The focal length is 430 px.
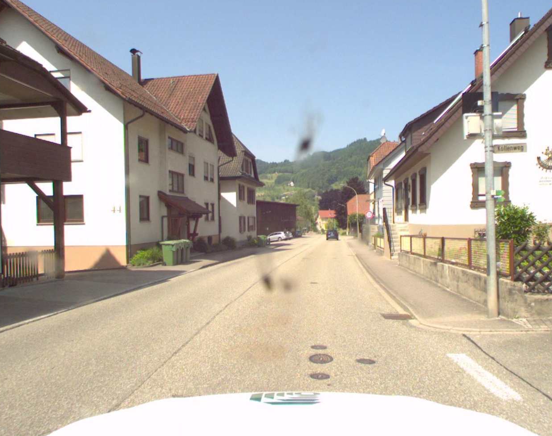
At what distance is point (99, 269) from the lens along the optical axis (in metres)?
18.9

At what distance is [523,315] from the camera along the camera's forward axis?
6.83 meters

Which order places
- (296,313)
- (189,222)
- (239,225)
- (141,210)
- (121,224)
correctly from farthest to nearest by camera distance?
(239,225)
(189,222)
(141,210)
(121,224)
(296,313)

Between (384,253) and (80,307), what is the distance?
56.7 ft

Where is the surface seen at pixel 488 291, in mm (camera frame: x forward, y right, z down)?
(7117, 3525, 1210)

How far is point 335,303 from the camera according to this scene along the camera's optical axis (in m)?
9.03

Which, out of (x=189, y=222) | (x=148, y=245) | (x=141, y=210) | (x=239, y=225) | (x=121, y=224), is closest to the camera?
(x=121, y=224)

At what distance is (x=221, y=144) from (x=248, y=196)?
36.7 feet

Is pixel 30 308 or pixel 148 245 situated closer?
pixel 30 308

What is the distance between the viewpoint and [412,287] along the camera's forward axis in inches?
422

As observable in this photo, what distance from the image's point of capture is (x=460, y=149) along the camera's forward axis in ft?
51.7

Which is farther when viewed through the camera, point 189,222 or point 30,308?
point 189,222

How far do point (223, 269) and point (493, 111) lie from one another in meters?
13.0

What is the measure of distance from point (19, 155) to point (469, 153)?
14.8 metres

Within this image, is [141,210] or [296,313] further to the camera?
[141,210]

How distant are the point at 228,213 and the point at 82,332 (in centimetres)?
3282

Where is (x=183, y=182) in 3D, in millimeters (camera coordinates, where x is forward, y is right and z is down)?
(25700, -5511, -2025)

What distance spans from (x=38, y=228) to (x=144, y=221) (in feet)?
15.5

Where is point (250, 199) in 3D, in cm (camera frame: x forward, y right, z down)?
(4590, -267, -188)

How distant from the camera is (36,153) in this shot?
12081 mm

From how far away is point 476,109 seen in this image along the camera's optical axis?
7.34 m

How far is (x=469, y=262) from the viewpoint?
9.05m

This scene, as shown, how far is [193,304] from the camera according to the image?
912cm
